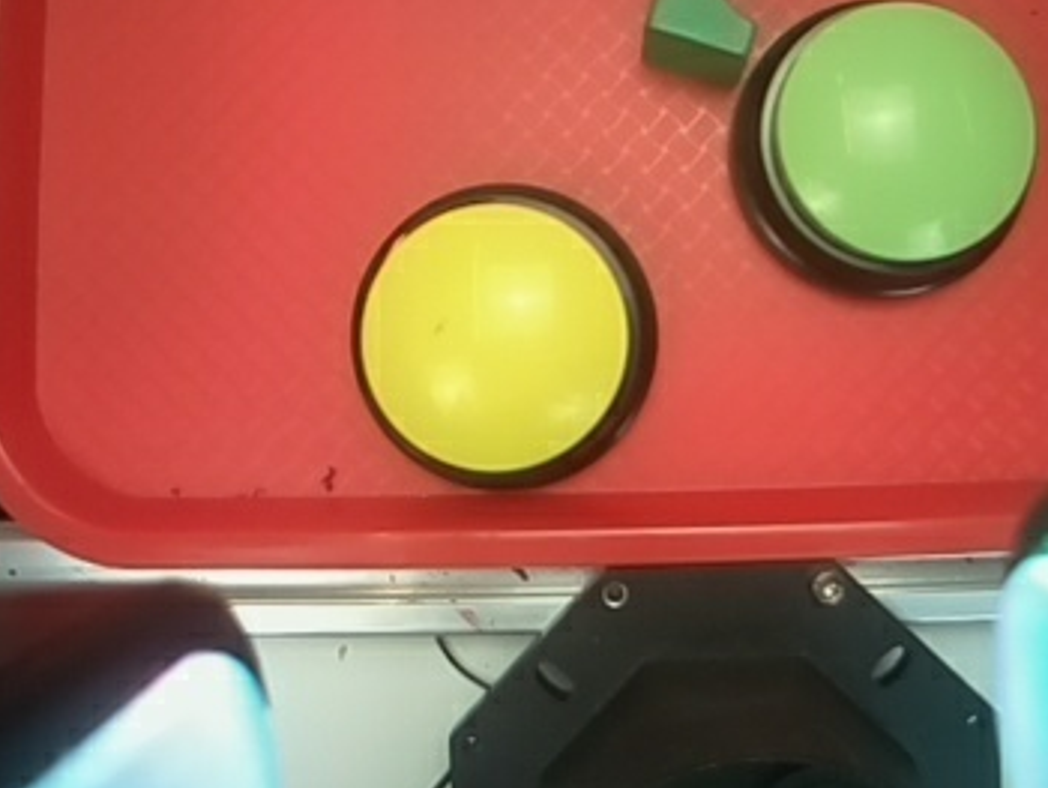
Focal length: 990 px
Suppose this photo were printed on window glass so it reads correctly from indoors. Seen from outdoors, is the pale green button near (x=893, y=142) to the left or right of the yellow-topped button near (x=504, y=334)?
left
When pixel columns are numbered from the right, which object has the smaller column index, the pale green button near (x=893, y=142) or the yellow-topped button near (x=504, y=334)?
the pale green button
